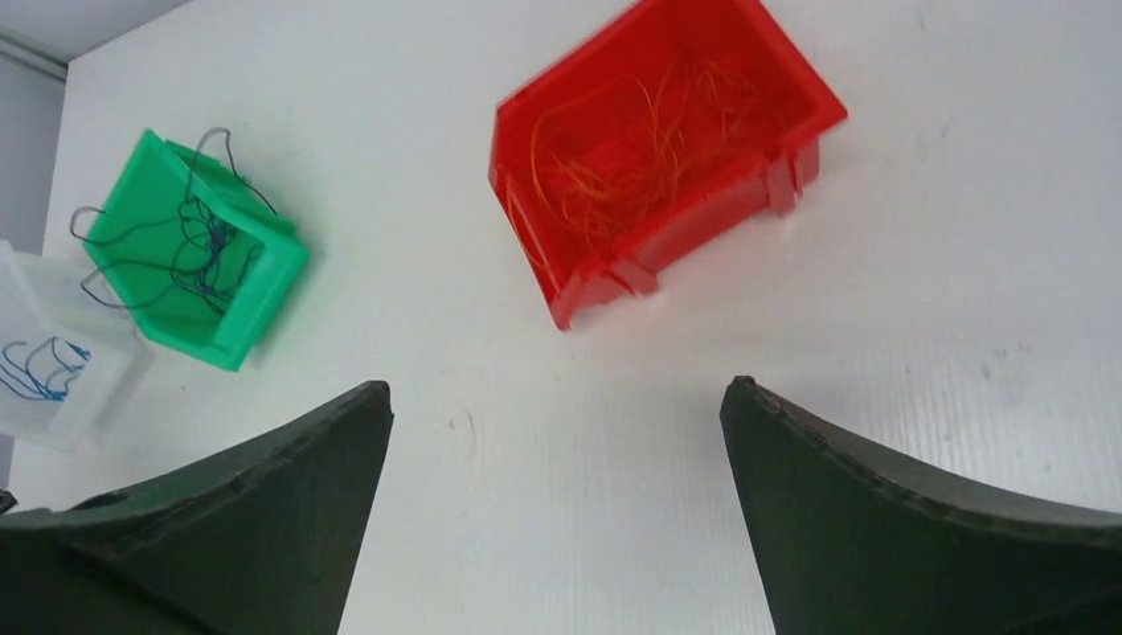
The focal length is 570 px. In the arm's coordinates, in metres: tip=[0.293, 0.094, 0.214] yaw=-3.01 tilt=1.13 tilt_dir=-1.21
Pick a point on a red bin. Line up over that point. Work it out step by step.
Red bin: at (656, 138)
Where the gripper would land: (711, 414)
Gap right in the picture ≈ -0.022 m
Gap up in the picture ≈ 0.170 m
Picture right, in the arm's axes = (cos(yaw), sin(yaw)) = (cos(-3.01), sin(-3.01)) = (-0.991, -0.131)
Picture up, in the arm's axes = (-sin(yaw), cos(yaw)) = (0.131, -0.991)
Move = gap right × picture right + gap up × picture up = -0.022 × (-0.991, -0.131) + 0.170 × (0.131, -0.991) = (0.044, -0.166) m
Target = tip + move = (0.293, 0.094) + (0.044, -0.166) = (0.337, -0.072) m
Distance to move = √(0.044² + (-0.166)²) = 0.172 m
Lined up before the move (within 0.02 m)? 0.172 ≥ 0.02, so no
